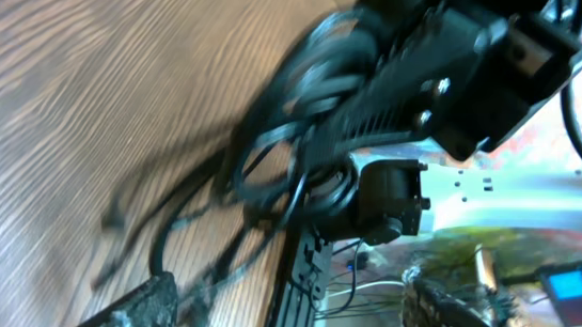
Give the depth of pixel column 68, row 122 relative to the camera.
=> Its depth is about 28 centimeters.
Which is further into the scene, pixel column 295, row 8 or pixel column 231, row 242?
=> Pixel column 295, row 8 is further away.
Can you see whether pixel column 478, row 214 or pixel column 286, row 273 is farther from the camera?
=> Pixel column 286, row 273 is the more distant one.
